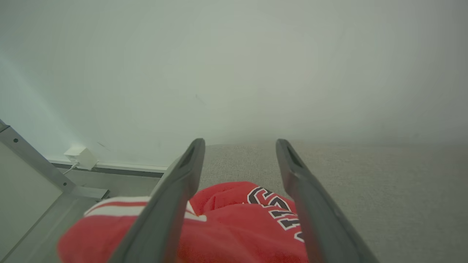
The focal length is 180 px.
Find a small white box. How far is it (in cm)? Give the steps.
Pixel: (78, 154)
Edges: (72, 147), (91, 168)
Apparent span = √((91 - 72)² + (168 - 147)²) = 28 px
Actual span ≈ 11.4 cm
Distance from the camera = focal length × actual span / apparent span = 180 × 11.4 / 28 = 73.3 cm
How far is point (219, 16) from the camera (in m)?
0.331
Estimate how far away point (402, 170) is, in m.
0.246
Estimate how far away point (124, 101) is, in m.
0.495
